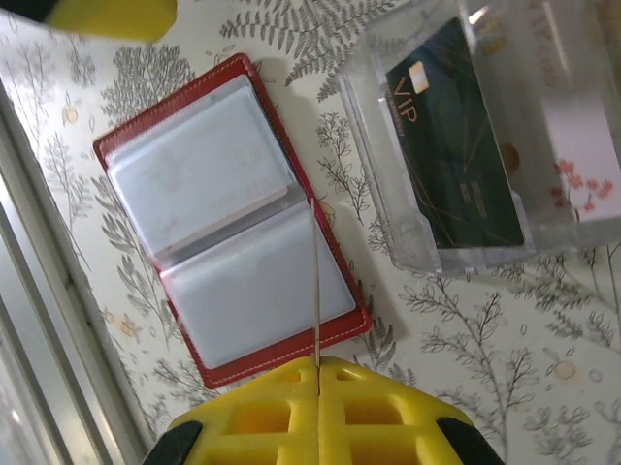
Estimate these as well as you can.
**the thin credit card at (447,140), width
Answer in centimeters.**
The thin credit card at (447,140) is approximately 3.5 centimeters in width.

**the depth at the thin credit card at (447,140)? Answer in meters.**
The range from the camera to the thin credit card at (447,140) is 0.143 meters.

